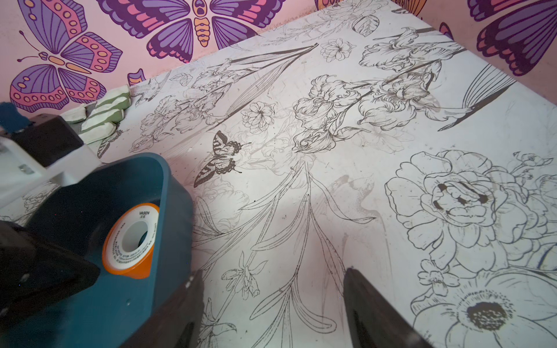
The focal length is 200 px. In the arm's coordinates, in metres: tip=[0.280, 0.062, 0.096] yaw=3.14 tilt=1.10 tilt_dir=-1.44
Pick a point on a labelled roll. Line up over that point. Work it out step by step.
Labelled roll: pixel (130, 238)
Where the gripper would land: (301, 298)
Gap right in the image ≈ -0.180 m
Gap up in the image ≈ 0.053 m
Image right, in the arm's axes = (cos(yaw), sin(yaw)) = (cos(3.14), sin(3.14)) = (-1.000, 0.002)
Image up, in the arm's axes = (-sin(yaw), cos(yaw)) = (-0.002, -1.000)
Move = gap right × image right + gap up × image up = -0.180 × (-1.000, 0.002) + 0.053 × (-0.002, -1.000) = (0.180, -0.053) m
New position = tip + move = (0.280, 0.062) + (0.180, -0.053) = (0.460, 0.009) m
Distance to move = √(0.180² + (-0.053)²) = 0.188 m
Lined up to begin with (within 0.02 m)? 0.188 ≥ 0.02, so no
